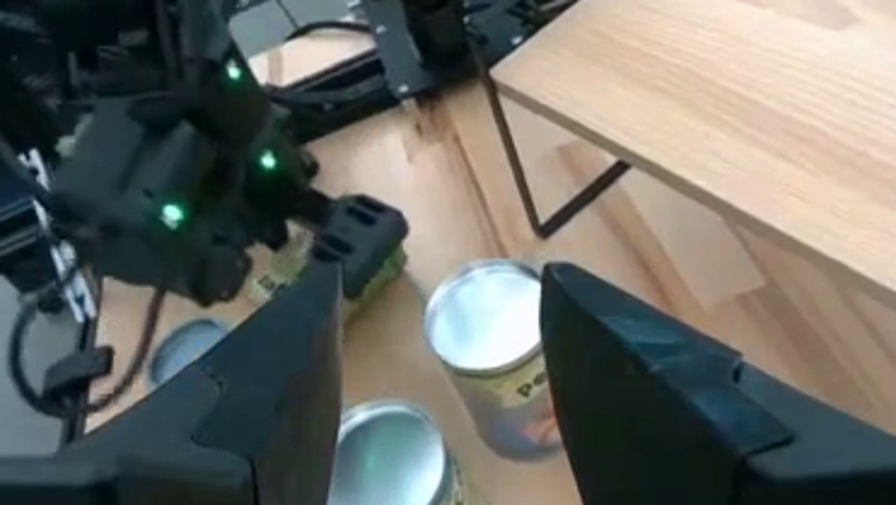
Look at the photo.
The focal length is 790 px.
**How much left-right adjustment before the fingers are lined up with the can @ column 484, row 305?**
Right by 0.043 m

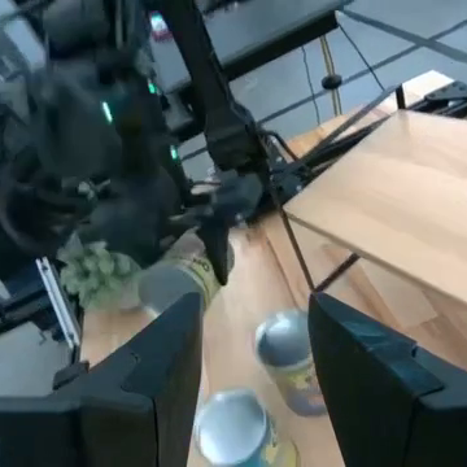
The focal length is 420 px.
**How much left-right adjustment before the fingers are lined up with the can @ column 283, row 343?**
Right by 0.047 m

